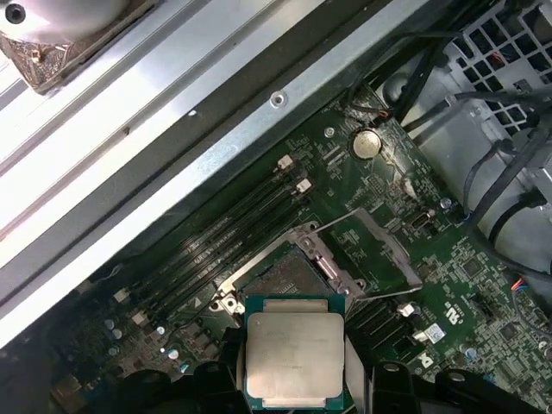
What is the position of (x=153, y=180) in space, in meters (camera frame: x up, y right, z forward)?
(0.009, -0.036, 0.102)

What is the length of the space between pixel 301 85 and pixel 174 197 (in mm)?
50

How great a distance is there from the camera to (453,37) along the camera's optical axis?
0.772ft

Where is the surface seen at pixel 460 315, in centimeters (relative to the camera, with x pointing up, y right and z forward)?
(-8.0, 14.1, 25.9)

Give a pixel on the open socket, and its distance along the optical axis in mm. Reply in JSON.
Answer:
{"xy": [285, 276], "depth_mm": 252}

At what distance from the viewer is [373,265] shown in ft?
0.840

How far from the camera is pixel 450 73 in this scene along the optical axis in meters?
0.262

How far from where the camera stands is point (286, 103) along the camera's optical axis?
10.1 cm

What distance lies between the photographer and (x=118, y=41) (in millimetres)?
269

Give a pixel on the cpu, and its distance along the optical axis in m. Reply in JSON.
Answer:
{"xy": [295, 347], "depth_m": 0.144}

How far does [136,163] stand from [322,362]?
10.8 cm

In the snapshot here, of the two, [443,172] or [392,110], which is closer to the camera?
[392,110]

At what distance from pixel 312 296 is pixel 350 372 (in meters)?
0.034

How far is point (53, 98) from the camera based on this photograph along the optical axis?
0.270 meters

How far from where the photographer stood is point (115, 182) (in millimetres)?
100

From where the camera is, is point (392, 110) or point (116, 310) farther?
point (116, 310)

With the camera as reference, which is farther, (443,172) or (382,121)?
(443,172)

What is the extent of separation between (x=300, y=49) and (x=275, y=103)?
1.7 cm

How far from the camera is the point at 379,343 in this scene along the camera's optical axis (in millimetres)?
253
